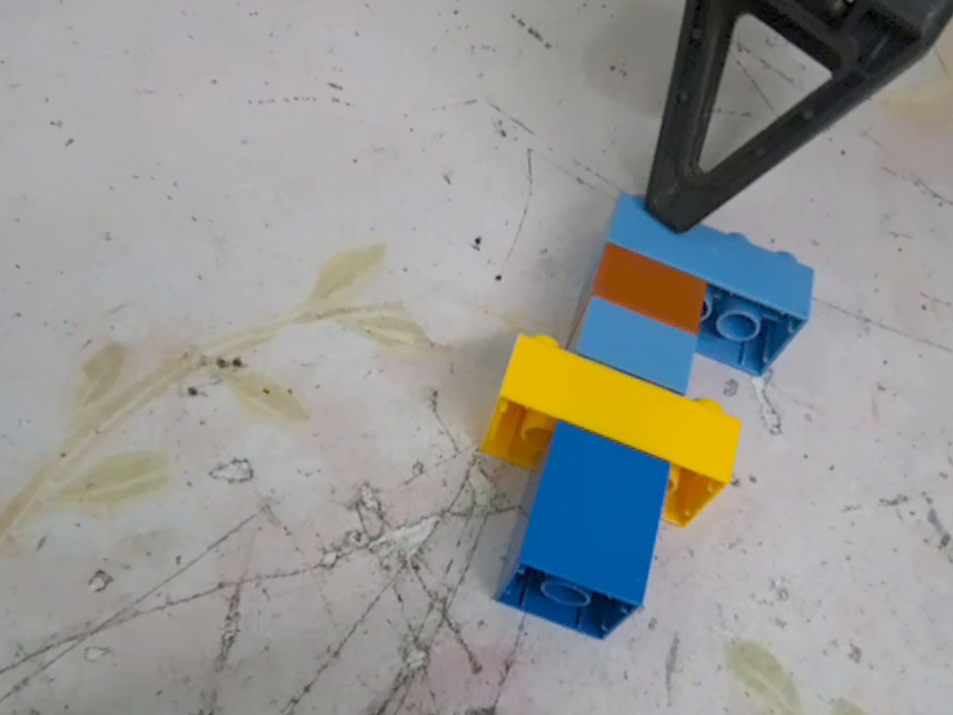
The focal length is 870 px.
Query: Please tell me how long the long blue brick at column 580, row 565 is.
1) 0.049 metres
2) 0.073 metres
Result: 1
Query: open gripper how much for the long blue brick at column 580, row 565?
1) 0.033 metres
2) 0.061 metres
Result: 1
